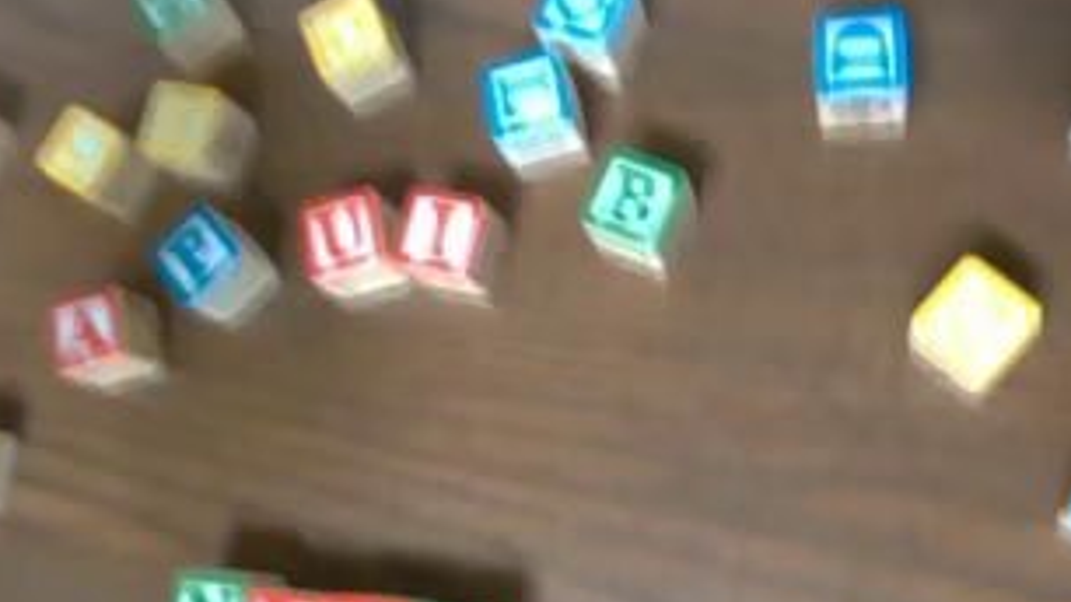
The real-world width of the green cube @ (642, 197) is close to 3.4 centimetres.
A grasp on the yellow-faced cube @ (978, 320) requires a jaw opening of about 3.2 centimetres.
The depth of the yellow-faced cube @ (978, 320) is 35.7 centimetres.
